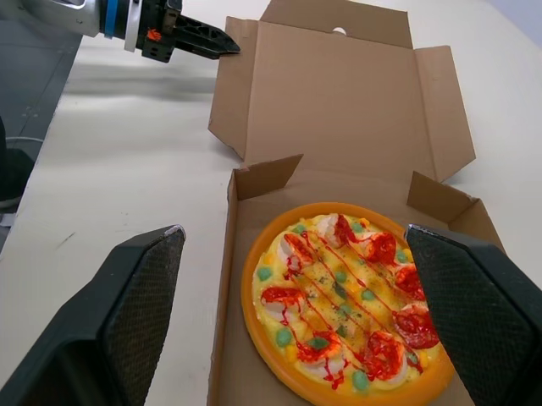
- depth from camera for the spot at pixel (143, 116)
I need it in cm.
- 35.1 centimeters
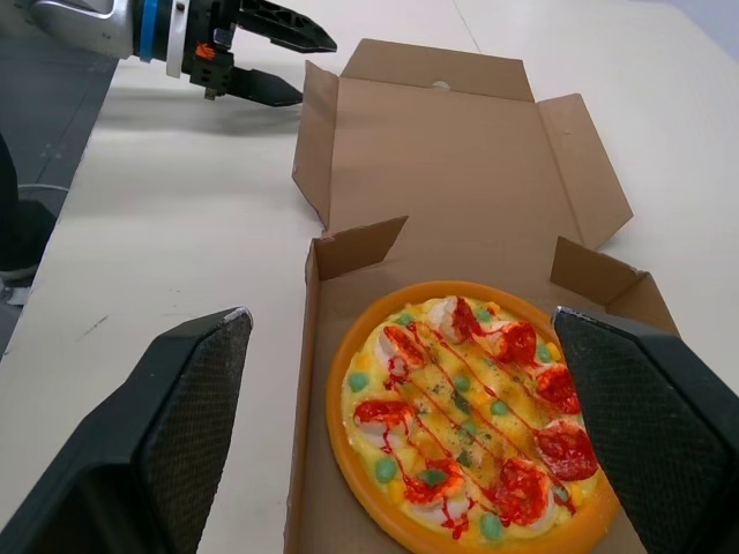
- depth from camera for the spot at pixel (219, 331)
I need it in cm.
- 8.3 centimeters
